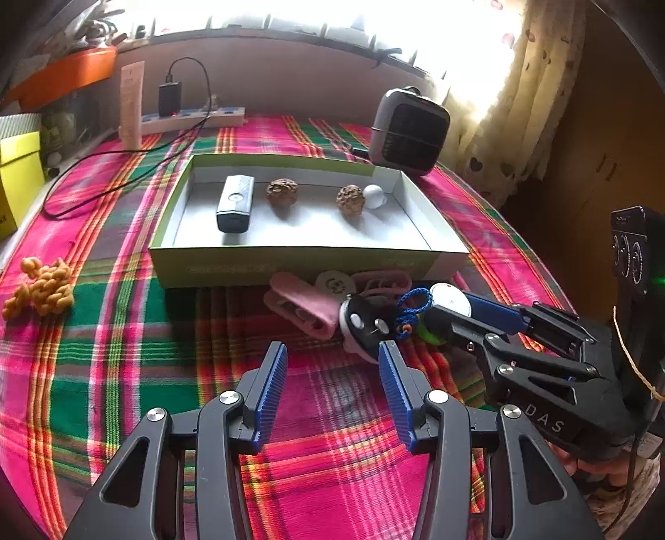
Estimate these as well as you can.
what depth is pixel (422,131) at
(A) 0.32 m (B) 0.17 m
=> (A) 0.32 m
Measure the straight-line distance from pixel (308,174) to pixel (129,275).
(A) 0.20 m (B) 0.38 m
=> (A) 0.20 m
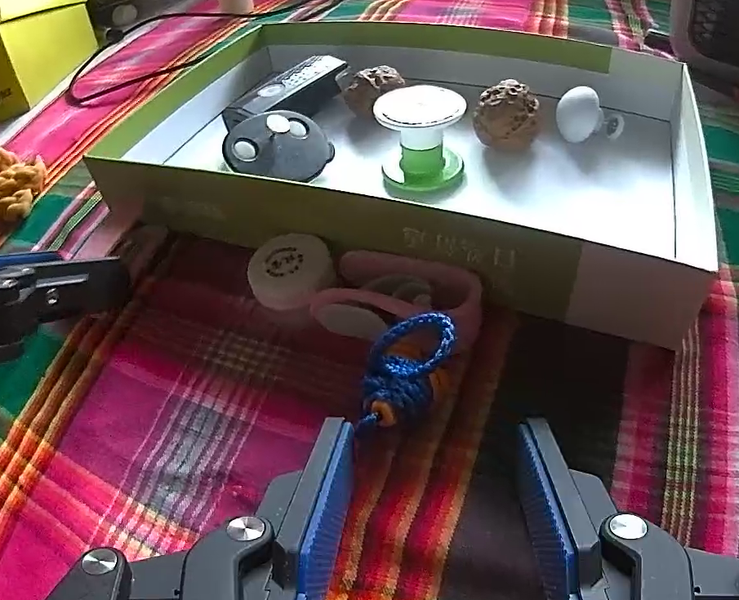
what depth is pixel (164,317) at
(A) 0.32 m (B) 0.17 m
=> (B) 0.17 m
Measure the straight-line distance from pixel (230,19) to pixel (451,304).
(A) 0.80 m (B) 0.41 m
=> (B) 0.41 m
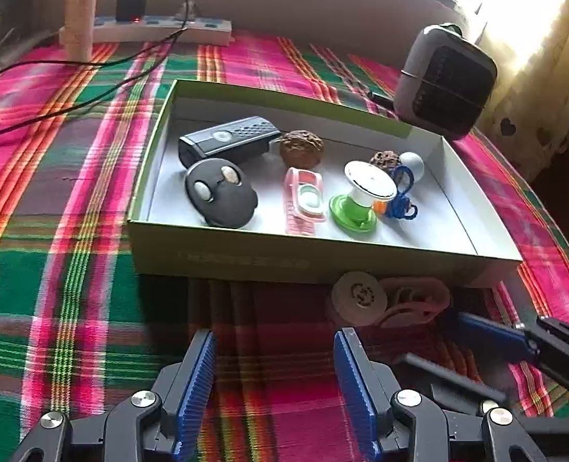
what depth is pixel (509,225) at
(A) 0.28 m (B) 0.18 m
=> (A) 0.28 m
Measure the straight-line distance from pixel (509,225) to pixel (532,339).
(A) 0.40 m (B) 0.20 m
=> (B) 0.20 m
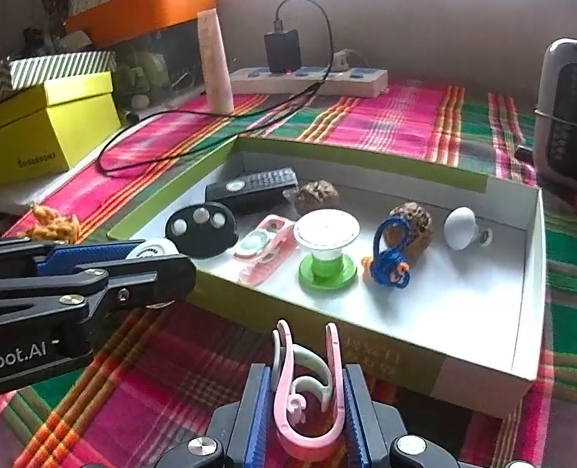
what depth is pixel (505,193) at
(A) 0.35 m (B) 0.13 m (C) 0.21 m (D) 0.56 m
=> (C) 0.21 m
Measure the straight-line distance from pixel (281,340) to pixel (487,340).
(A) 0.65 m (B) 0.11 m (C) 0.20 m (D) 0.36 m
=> (B) 0.11 m
